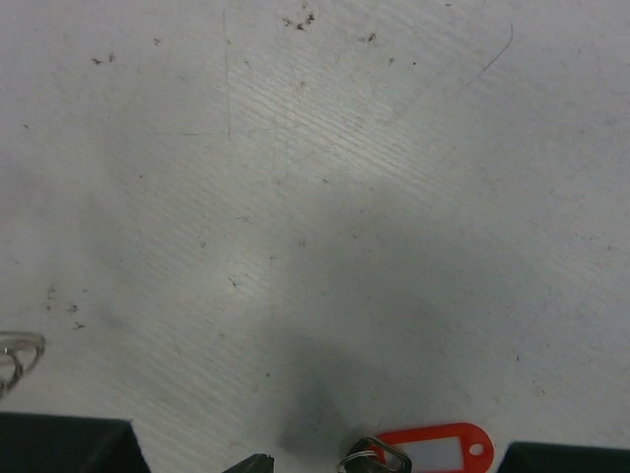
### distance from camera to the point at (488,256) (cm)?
Around 13.3 cm

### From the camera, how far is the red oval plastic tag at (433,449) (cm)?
Around 14.7 cm

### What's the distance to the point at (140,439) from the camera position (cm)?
Around 16.4 cm

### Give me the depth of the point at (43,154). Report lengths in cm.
Around 14.5 cm

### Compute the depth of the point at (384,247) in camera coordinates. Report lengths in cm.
Around 13.6 cm

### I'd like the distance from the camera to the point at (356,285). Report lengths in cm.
Around 14.0 cm

